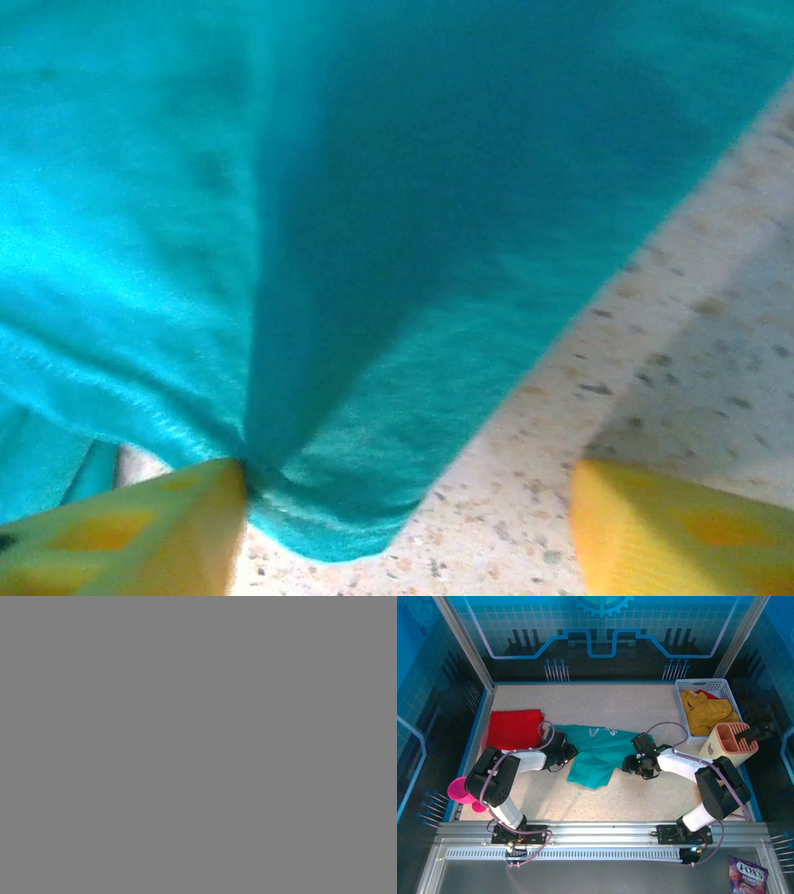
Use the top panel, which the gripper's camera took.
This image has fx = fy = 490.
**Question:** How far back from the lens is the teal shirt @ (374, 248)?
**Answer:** Approx. 8.7 centimetres

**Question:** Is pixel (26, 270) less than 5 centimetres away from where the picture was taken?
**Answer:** No

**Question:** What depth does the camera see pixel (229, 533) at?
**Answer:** Approx. 8.8 centimetres

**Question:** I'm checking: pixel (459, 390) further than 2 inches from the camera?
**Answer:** Yes

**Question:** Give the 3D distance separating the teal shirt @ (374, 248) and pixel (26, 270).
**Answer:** Approx. 8.4 centimetres

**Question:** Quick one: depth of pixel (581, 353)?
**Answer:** Approx. 8.6 centimetres

